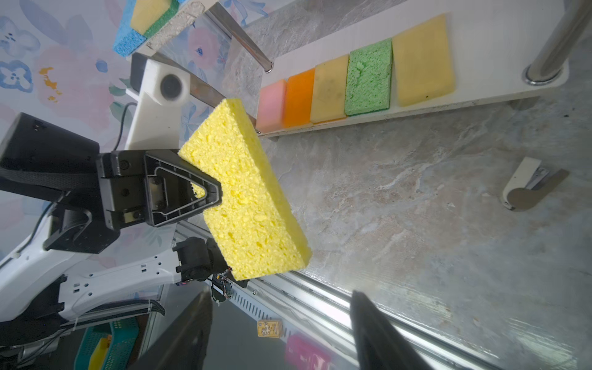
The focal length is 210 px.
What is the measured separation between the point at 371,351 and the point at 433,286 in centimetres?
32.9

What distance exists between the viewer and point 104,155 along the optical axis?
0.169 meters

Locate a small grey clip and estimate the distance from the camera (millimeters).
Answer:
[528, 184], 268 millimeters

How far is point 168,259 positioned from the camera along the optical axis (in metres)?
0.456

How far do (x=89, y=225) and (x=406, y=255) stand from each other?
453 millimetres

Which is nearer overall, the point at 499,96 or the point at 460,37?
the point at 499,96

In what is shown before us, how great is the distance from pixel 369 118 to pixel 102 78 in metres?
0.697

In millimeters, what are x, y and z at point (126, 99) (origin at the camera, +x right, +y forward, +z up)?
(-464, 615, 239)

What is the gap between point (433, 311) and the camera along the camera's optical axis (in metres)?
0.315

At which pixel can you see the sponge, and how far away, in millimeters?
[244,192], 151 millimeters

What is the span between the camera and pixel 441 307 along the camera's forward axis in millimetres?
310

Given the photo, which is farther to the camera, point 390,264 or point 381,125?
point 381,125

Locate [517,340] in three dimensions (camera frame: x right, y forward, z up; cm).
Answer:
(29.8, 26.3, -18.4)

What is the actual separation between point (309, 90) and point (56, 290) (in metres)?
0.570

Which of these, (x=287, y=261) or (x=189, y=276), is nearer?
(x=287, y=261)

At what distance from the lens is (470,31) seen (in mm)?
302

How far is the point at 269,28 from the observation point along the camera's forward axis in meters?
0.702

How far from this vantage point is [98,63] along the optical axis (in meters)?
0.557

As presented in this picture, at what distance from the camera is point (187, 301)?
653 millimetres
